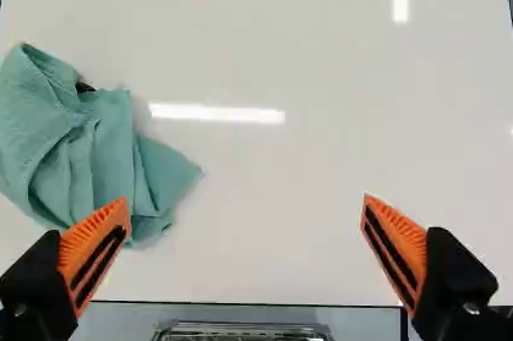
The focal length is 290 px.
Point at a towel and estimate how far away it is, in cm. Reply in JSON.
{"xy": [59, 141], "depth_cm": 25.5}
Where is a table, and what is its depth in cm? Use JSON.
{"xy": [304, 80], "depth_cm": 32.3}
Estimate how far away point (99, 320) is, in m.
0.985
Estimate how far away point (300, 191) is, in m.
0.302
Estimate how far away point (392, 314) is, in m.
0.993
